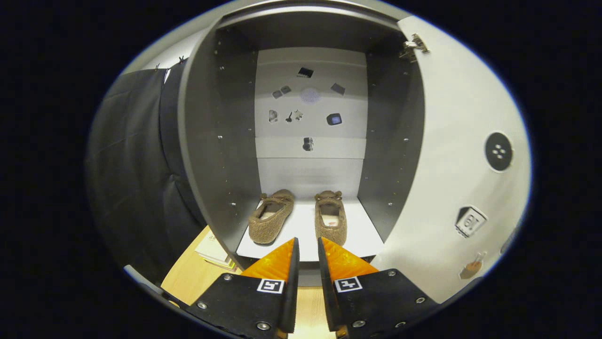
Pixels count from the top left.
1. The spot at 347,92: less than 0.29 metres from camera? (yes/no)
no
2. Can you tell me which is farther away, the spot at 401,138 or the spot at 237,195? Use a full sentence.
Of the spot at 401,138 and the spot at 237,195, the more remote from the camera is the spot at 237,195.
3. I'd like to know the distance between the spot at 178,195 and the spot at 216,79. Use a full sentence.
Measured point to point, the spot at 178,195 and the spot at 216,79 are 0.855 metres apart.
